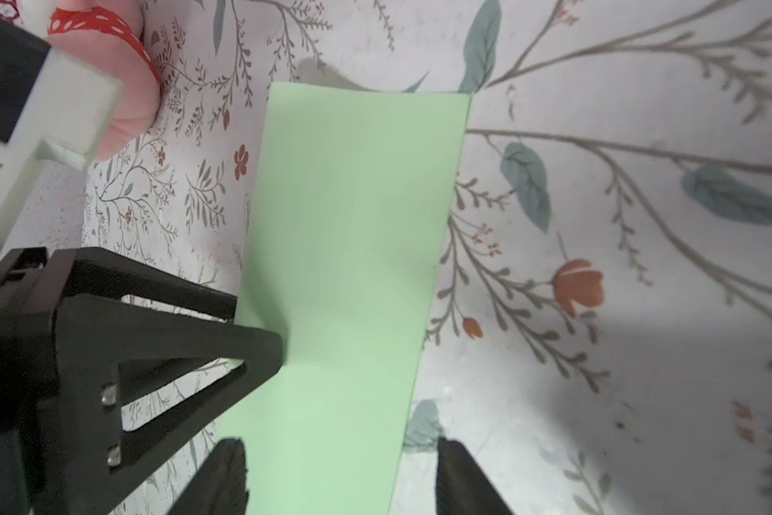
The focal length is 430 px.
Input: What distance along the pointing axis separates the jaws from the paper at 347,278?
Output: 71 mm
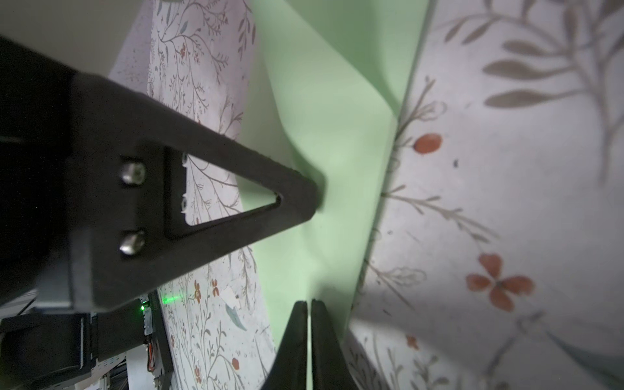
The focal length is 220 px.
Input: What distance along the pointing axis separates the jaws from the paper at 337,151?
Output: 22 mm
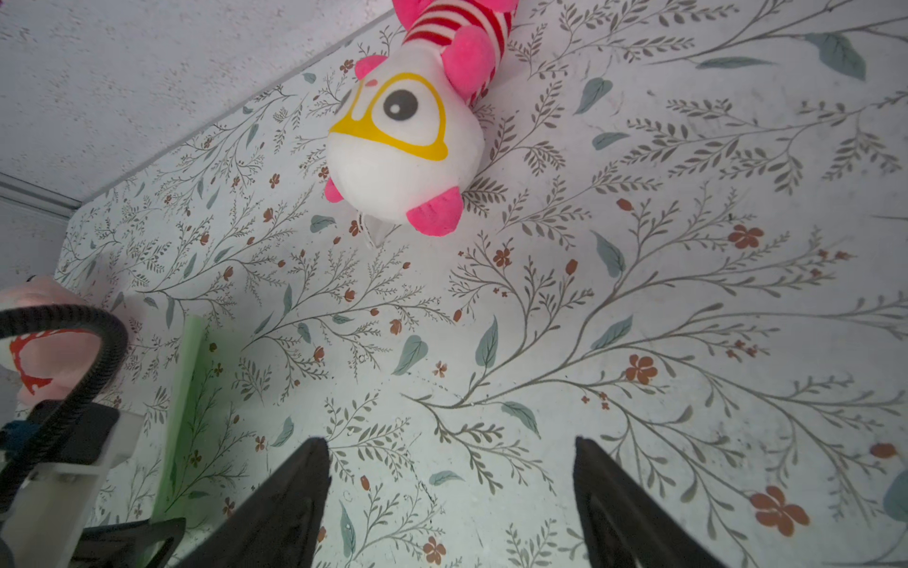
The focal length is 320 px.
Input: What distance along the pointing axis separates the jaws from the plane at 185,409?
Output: 170 mm
